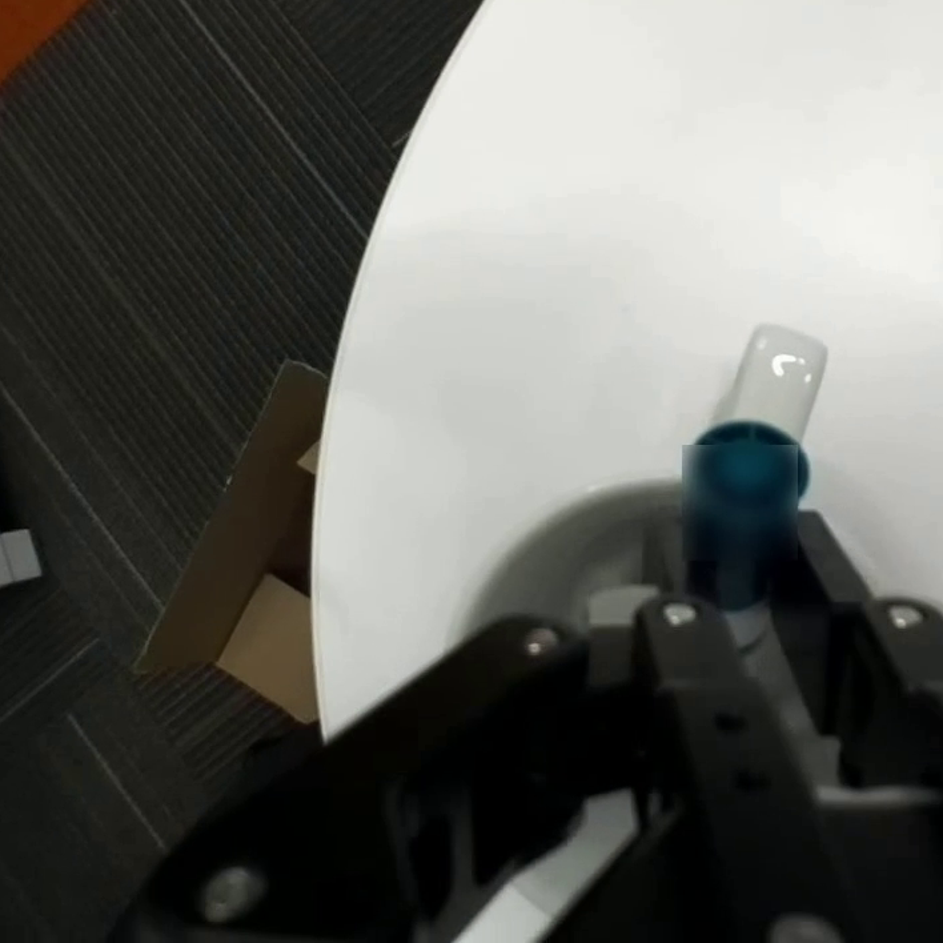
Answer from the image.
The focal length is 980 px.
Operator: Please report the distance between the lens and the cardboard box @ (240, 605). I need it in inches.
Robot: 35.6
